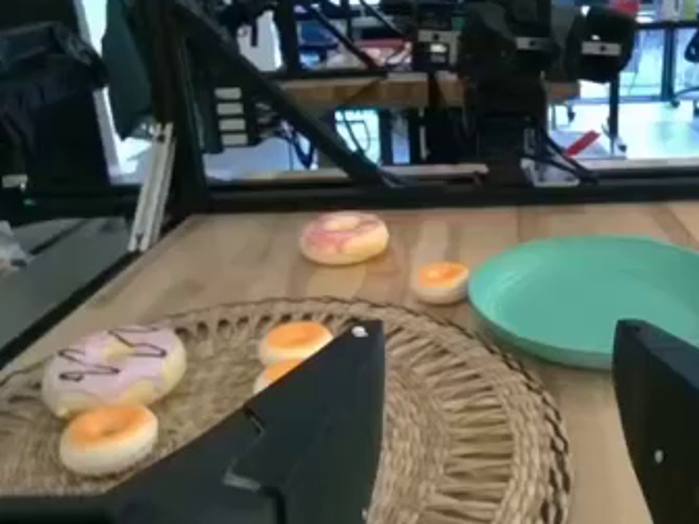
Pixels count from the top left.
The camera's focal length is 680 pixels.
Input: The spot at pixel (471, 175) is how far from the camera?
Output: The spot at pixel (471, 175) sits about 78.2 cm away.
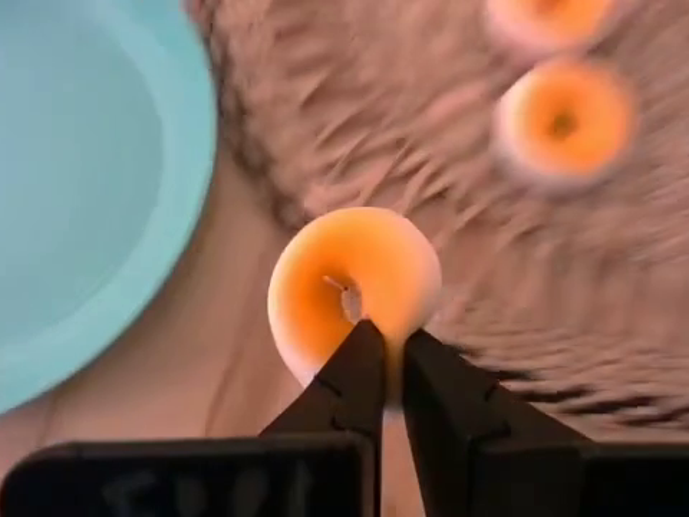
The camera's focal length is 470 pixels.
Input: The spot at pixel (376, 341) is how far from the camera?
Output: The spot at pixel (376, 341) sits about 9.4 cm away.
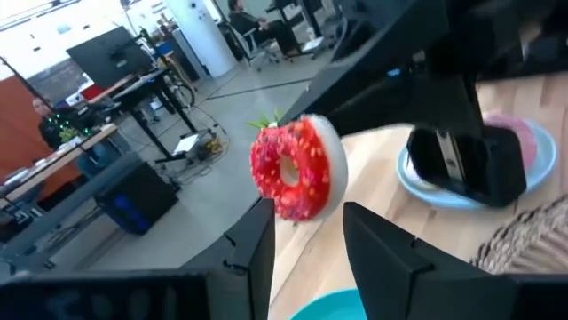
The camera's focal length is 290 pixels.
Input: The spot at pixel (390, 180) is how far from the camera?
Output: The spot at pixel (390, 180) sits about 45.0 cm away.
